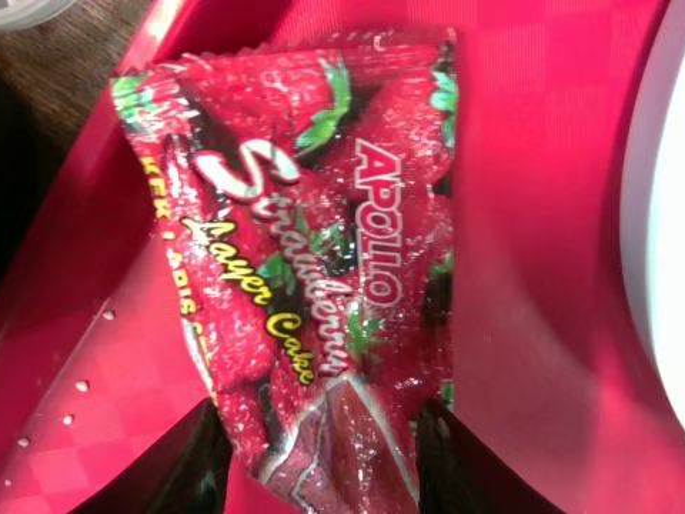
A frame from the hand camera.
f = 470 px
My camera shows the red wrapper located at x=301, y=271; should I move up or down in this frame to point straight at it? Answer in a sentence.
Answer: Camera frame says up.
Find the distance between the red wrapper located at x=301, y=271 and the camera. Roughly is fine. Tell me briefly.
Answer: Approximately 3 inches.
